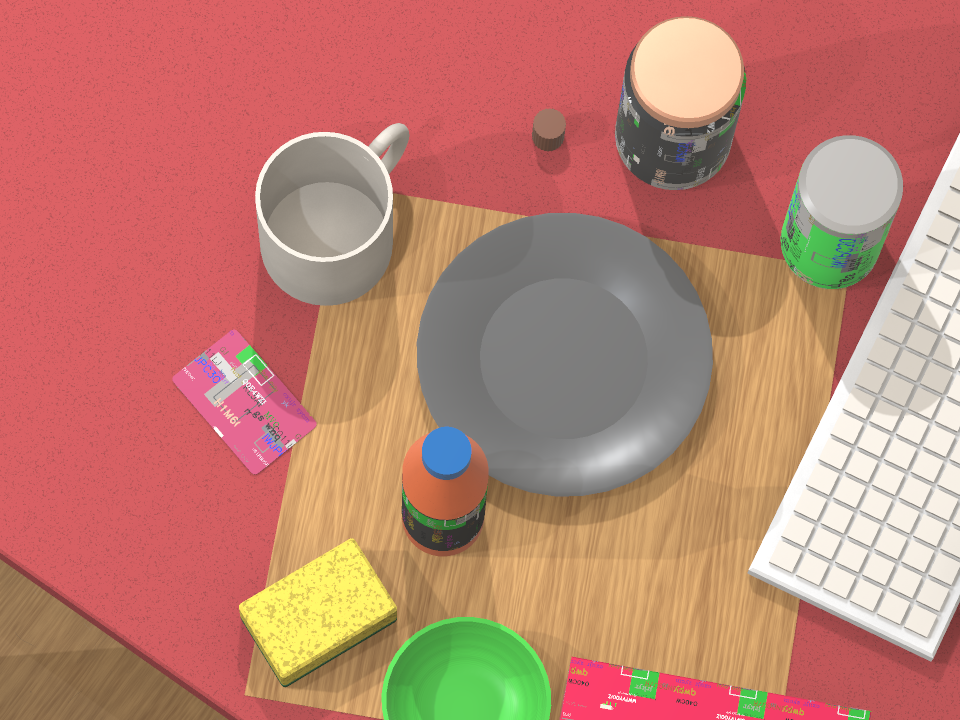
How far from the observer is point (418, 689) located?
233.8 centimetres

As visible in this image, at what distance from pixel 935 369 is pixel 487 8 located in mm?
389

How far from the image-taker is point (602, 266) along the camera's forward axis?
7.938 feet

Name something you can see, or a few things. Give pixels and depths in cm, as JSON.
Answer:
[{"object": "bottle", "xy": [444, 492], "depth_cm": 224.7}, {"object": "card", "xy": [244, 401], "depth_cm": 239.6}]

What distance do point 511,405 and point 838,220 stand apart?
250mm

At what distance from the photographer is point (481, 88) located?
2.464 metres

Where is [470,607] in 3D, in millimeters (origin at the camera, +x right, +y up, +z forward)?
(-6, -159, 2361)

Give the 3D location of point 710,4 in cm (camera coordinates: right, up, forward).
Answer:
(15.6, 24.0, 248.5)

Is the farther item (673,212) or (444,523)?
(673,212)

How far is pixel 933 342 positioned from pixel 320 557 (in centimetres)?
42.5

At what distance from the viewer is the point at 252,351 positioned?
2406 mm

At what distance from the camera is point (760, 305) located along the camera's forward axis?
7.952 feet

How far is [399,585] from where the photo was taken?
236.4cm

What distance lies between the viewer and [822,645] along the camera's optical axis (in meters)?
2.360

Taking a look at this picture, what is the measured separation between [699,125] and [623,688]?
360 millimetres

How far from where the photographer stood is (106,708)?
2.988m
